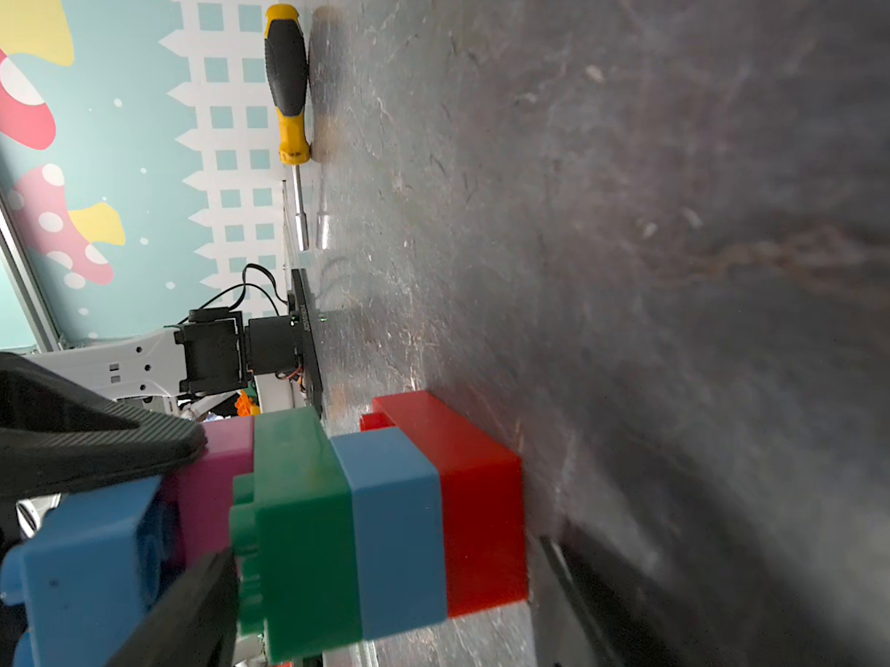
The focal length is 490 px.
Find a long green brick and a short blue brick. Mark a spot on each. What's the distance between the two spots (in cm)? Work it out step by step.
Long green brick: pixel (290, 513), depth: about 9.6 cm
Short blue brick: pixel (392, 477), depth: about 10.3 cm
Difference in the image plane: about 2.1 cm
Depth difference = 10.3 - 9.6 = 0.7 cm
Straight-line distance = sqrt(difference in the image plane^2 + depth difference^2) = sqrt(2.1^2 + 0.7^2) = 2.2 cm
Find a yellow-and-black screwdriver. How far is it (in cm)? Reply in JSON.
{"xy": [285, 49], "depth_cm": 36.3}
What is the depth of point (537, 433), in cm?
10.1
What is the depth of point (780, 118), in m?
0.050
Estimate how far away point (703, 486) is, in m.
0.063
